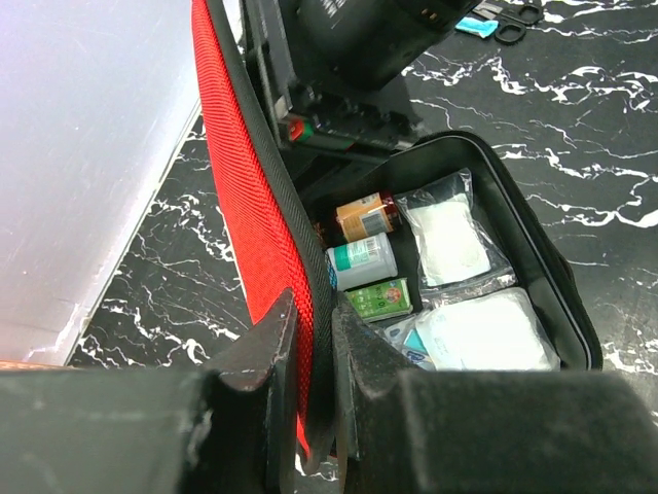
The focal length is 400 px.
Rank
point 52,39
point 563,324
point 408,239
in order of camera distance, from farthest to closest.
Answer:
point 52,39 > point 408,239 > point 563,324

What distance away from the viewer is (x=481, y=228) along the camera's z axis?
1.303 ft

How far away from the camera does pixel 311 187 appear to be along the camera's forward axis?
0.221m

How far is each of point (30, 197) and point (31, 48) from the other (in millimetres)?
169

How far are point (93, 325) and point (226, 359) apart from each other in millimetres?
563

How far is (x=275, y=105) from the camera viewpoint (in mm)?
166

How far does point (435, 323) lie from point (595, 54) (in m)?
0.359

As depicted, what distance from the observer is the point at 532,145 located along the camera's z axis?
434 mm

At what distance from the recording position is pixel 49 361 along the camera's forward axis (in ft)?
1.802

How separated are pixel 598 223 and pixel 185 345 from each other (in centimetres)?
47.0

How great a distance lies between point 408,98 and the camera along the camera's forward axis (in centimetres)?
19.8

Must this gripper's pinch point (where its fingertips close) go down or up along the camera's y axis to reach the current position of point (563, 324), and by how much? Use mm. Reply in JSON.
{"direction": "down", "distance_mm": 37}

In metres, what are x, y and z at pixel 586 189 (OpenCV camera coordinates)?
(0.265, -0.060, 0.398)

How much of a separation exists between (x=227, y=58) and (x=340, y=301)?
11.4cm

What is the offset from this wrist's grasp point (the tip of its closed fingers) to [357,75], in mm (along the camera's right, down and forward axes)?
(17, -93, 22)

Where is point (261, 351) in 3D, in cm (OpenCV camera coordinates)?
(-1.3, 2.2, 8.9)

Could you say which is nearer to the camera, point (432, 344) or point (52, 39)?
point (432, 344)

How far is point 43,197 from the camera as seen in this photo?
50.0cm

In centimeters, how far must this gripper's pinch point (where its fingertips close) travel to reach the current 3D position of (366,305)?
25.8

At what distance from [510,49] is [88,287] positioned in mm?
644

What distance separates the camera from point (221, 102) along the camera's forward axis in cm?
17.2

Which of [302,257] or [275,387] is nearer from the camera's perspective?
[275,387]

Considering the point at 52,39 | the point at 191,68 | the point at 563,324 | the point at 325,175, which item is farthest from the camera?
the point at 191,68

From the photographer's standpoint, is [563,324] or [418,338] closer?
[563,324]

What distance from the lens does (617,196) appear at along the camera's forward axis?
15.22 inches

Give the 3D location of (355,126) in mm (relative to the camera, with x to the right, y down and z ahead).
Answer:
(15, -54, 175)

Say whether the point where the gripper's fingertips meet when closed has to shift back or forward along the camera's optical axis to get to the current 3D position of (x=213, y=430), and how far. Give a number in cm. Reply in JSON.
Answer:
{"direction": "back", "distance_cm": 10.8}
